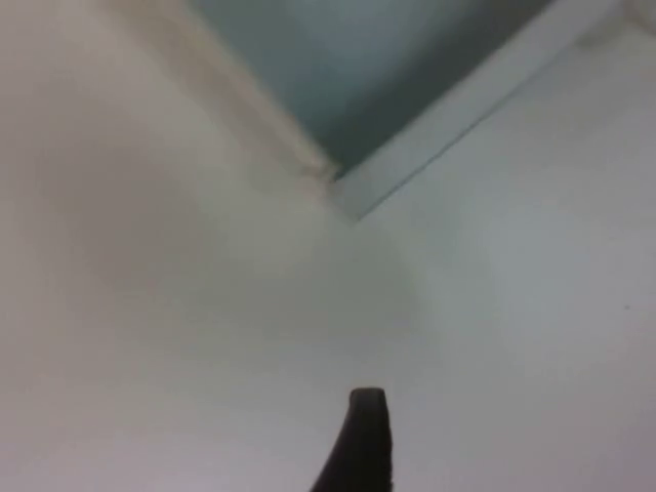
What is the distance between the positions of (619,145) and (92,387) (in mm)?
226

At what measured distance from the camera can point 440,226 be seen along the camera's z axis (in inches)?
9.74

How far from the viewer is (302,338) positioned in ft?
0.819

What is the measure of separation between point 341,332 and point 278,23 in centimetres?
12.0

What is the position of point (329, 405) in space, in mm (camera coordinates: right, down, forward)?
(-1, 60, 253)

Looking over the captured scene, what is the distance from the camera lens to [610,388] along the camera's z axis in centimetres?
25.8

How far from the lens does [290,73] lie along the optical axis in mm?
236

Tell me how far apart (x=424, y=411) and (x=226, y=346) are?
0.084m

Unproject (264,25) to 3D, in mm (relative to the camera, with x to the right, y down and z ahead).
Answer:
(-25, -86, 233)

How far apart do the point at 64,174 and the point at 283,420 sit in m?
0.127

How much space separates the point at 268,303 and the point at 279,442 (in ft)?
0.185

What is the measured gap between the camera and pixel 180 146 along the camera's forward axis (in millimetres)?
240

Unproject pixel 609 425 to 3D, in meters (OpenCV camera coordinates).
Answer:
(0.114, 0.069, 0.260)

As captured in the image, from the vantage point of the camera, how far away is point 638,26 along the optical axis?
242 millimetres

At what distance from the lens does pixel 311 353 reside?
0.822 feet

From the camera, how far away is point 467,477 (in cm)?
25.9

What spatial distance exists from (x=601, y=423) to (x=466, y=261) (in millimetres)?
88

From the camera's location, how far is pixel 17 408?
0.247 metres
